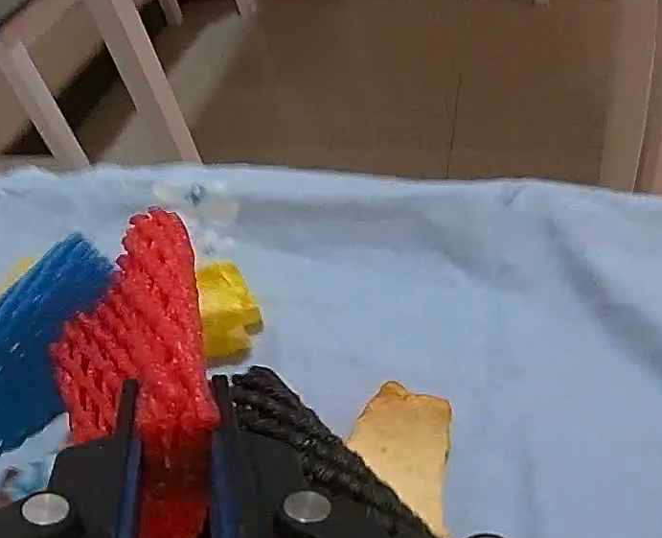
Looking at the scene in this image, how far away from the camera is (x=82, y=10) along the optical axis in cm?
133.2

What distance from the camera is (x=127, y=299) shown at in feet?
0.484

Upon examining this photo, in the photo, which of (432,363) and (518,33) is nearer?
(432,363)

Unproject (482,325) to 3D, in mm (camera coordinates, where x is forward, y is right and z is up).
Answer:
(224, 60, -22)

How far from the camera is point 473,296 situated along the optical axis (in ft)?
0.765

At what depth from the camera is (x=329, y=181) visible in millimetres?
275

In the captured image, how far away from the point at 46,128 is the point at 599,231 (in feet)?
3.027

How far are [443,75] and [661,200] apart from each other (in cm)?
105.1

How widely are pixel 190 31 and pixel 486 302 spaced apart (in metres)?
1.574

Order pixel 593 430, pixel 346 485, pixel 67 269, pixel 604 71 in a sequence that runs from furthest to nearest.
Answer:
pixel 604 71
pixel 593 430
pixel 67 269
pixel 346 485

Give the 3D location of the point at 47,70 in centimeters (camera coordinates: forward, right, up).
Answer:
(124.3, -66.4, 48.3)

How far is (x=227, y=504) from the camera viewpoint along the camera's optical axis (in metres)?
0.083

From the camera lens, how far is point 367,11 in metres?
1.447

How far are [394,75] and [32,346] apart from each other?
117.7cm

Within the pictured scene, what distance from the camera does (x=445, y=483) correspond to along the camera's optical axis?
0.189 metres

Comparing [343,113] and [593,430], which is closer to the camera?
[593,430]

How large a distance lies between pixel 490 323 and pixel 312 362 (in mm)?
71

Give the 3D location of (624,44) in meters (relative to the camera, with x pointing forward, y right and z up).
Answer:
(0.513, 0.309, 0.213)

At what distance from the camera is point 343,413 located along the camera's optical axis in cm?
21.2

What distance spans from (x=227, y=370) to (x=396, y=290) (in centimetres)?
7.6

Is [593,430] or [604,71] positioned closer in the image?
[593,430]

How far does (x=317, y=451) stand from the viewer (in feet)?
0.482

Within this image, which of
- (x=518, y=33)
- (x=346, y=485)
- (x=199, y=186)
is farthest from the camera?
(x=518, y=33)
